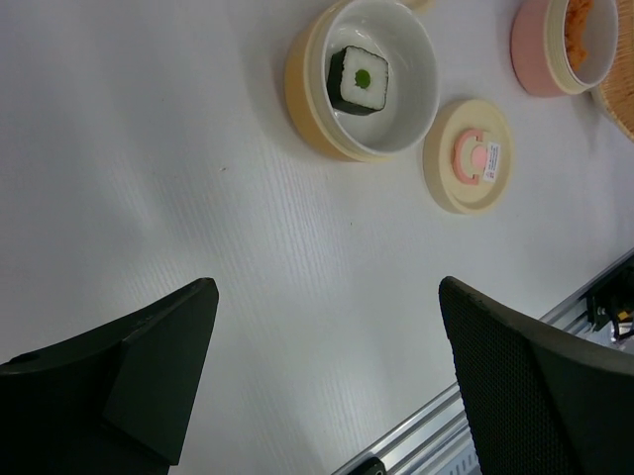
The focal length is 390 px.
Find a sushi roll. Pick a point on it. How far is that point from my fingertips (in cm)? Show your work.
Where the fingertips would meet: pixel (324, 287), depth: about 14.9 cm
Sushi roll: pixel (358, 74), depth: about 28.3 cm
Forward = object depth - fingertip depth = 28.3 - 14.9 = 13.4 cm
Right of the fingertips: about 2.5 cm
Down from the fingertips: about -13.9 cm
Total distance = sqrt(forward^2 + right^2 + down^2) = sqrt(13.4^2 + 2.5^2 + (-13.9)^2) = 19.5 cm
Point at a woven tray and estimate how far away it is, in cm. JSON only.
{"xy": [615, 93], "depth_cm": 51.1}
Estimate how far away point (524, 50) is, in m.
0.41
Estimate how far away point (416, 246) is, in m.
0.38
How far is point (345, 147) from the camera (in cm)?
27.7
